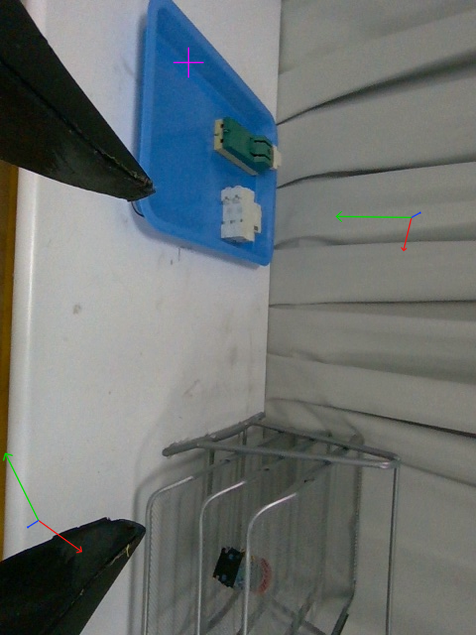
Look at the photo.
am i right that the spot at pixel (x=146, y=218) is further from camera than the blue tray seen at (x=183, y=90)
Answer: no
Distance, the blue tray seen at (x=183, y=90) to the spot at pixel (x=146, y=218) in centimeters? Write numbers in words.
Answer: twenty-two centimetres
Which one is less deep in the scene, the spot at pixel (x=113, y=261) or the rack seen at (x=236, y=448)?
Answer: the spot at pixel (x=113, y=261)
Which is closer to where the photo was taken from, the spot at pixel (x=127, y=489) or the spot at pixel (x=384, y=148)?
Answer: the spot at pixel (x=127, y=489)
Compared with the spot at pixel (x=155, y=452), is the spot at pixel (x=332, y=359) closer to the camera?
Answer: no
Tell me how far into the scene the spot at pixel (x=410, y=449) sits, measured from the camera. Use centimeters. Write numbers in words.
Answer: fifty-nine centimetres
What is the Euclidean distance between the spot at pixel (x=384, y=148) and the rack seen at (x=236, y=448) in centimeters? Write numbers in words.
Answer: fifty-two centimetres
